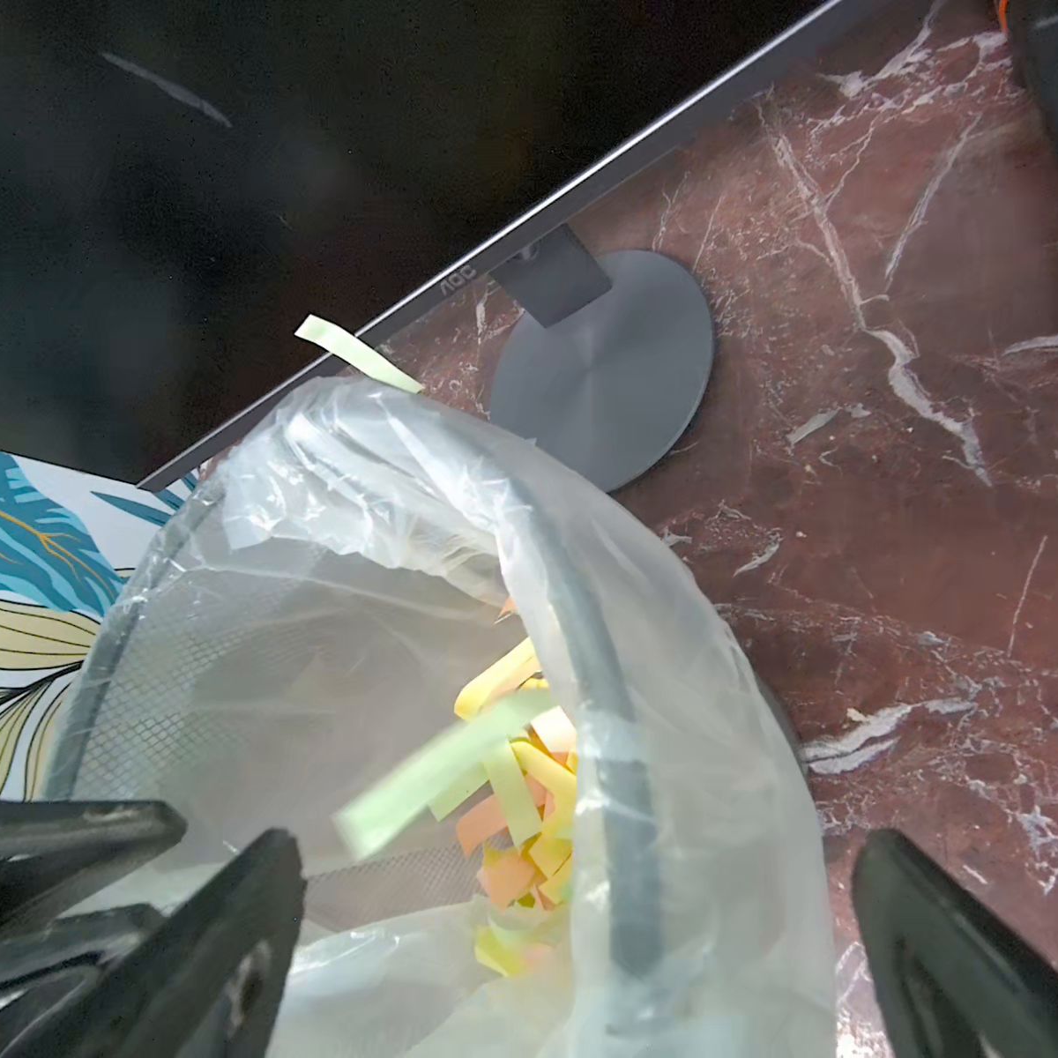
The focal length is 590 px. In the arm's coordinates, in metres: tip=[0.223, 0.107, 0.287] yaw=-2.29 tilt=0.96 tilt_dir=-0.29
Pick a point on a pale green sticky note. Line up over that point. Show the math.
Pale green sticky note: at (322, 332)
Going straight down, the gripper lands at: (586, 856)
Offset right in the picture: about -0.209 m
Offset up in the picture: about 0.224 m
Picture right, in the arm's axes = (cos(yaw), sin(yaw)) = (cos(-2.29), sin(-2.29)) = (-0.659, -0.752)
Picture up, in the arm's axes = (-sin(yaw), cos(yaw)) = (0.752, -0.659)
Move = offset right * picture right + offset up * picture up = -0.209 * (-0.659, -0.752) + 0.224 * (0.752, -0.659) = (0.306, 0.010) m
Goal = tip + move = (0.223, 0.107) + (0.306, 0.010) = (0.529, 0.117) m
Length of the move = sqrt(0.306^2 + 0.010^2) = 0.306 m
Lined up before moving (within 0.02 m)? 0.306 >= 0.02, so no
